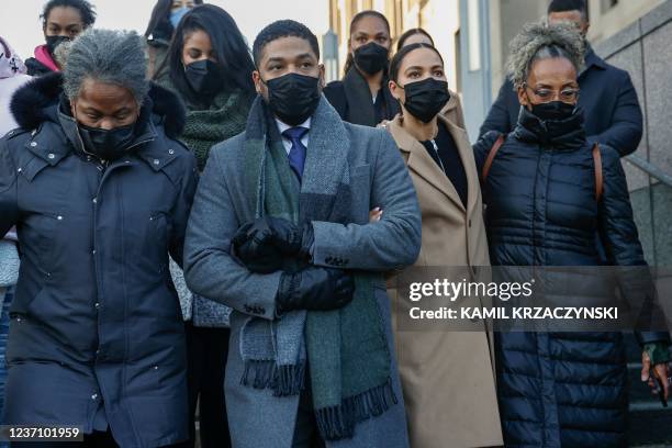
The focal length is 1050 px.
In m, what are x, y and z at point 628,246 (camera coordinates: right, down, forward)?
(1.30, 0.10, 4.66)

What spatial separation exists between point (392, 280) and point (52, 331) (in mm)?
1488

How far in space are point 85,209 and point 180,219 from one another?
40cm

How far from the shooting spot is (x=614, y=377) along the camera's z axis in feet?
15.0

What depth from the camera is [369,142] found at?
4.18 meters

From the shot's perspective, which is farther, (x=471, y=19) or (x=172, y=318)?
(x=471, y=19)

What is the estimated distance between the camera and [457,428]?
14.6 ft

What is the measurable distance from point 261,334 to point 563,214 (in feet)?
5.18

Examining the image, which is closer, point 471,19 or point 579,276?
point 579,276

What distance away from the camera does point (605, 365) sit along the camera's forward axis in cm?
457

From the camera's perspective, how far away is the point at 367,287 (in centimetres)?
396

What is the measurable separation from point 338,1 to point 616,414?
30706 mm

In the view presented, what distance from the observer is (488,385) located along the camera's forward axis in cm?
454

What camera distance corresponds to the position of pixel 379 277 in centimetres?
404

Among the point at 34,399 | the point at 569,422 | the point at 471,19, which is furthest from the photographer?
the point at 471,19

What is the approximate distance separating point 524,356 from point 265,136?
1.53 m

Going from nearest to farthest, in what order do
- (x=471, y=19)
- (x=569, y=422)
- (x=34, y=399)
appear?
(x=34, y=399) → (x=569, y=422) → (x=471, y=19)

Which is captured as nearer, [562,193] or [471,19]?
[562,193]

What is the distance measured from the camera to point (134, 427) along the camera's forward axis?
3818mm

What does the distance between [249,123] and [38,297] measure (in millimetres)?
1045

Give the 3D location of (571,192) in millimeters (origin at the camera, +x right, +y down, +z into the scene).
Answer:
(1055, -140, 4691)

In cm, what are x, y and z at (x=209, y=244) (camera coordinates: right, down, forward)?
(-48, 8, 394)

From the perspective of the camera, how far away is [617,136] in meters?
6.09
